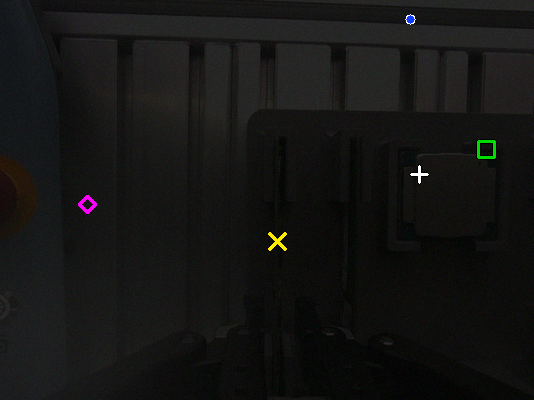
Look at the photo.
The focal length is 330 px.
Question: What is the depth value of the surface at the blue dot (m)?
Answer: About 0.188 metres.

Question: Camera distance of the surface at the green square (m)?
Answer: About 0.171 metres.

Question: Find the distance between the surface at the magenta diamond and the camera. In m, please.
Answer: About 0.183 metres.

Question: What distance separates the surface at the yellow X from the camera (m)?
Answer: About 0.160 metres.

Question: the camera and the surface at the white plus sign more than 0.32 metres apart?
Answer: No.

